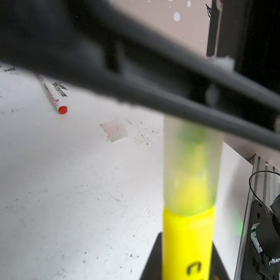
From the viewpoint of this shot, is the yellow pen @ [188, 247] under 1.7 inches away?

no

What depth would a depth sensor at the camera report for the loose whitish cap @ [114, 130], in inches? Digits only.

17.5

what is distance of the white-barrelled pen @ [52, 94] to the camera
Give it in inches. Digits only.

17.1

